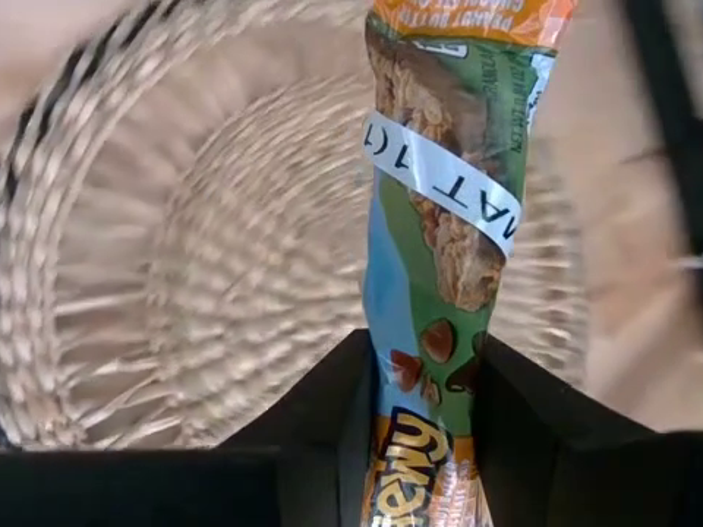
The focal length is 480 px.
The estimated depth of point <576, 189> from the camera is 36.8 cm.
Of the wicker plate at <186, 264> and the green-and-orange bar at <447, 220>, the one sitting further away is the wicker plate.
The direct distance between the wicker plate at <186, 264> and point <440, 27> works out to 16.6 cm.
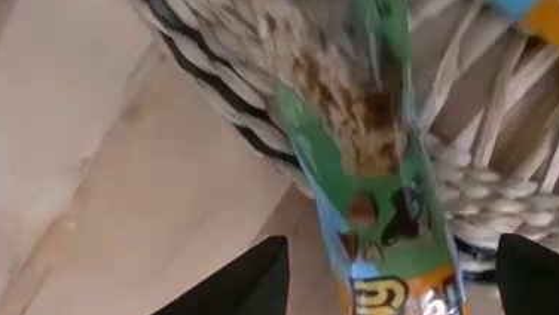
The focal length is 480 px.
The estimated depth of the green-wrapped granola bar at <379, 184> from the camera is 10.1 cm.
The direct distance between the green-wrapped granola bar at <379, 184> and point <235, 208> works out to 4.5 cm.
